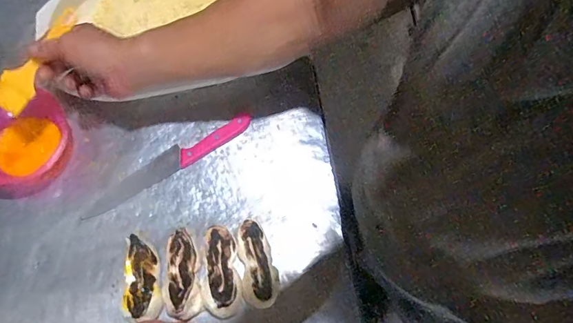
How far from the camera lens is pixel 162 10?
62.6cm

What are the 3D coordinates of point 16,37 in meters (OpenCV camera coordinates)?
(-0.427, -0.196, 0.628)

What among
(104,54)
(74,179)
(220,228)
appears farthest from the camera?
(74,179)

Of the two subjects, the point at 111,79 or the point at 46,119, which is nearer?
the point at 111,79

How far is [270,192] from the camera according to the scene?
0.556 m

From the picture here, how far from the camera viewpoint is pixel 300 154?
1.890 feet

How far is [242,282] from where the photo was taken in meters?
0.484

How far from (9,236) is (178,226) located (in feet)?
0.729

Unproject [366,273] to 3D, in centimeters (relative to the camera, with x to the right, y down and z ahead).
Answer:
(9.9, 13.7, 48.8)

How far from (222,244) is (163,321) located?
0.357 ft

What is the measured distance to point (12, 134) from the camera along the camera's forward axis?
0.561m

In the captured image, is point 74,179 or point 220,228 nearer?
point 220,228

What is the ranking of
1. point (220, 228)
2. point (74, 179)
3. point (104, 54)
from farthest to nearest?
1. point (74, 179)
2. point (220, 228)
3. point (104, 54)

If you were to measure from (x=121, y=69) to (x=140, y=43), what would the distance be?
37 millimetres

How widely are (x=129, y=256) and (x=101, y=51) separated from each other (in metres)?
0.248

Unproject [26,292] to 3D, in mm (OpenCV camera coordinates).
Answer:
(-329, 165, 503)

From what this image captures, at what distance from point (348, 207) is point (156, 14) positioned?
16.53 inches

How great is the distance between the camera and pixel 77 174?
22.22 inches

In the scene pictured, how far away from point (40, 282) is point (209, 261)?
22.3cm

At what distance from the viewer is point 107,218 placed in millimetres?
544

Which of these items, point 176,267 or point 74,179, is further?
point 74,179

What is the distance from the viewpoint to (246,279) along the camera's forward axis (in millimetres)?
486

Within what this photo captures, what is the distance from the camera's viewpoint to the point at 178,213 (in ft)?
1.783
